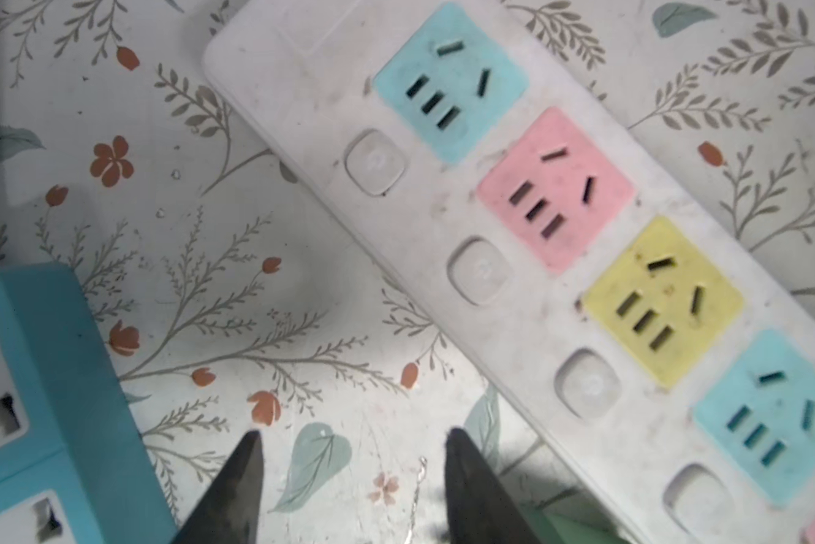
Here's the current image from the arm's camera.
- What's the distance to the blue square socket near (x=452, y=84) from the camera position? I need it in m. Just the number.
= 0.121
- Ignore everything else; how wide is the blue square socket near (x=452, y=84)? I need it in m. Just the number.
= 0.034
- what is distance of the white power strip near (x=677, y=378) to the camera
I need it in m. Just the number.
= 0.116
